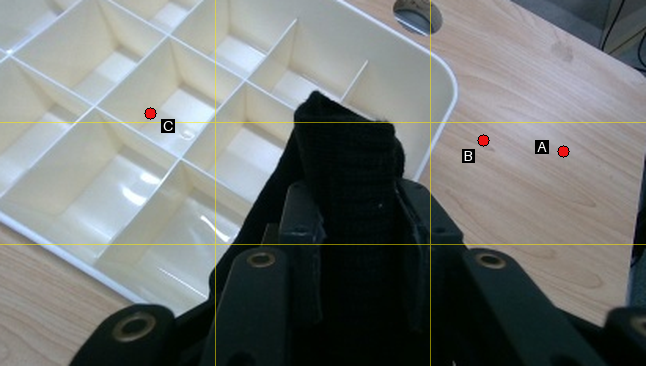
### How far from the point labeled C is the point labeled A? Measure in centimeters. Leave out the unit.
34.0

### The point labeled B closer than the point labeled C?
No

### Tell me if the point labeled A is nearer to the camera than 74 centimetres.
Yes

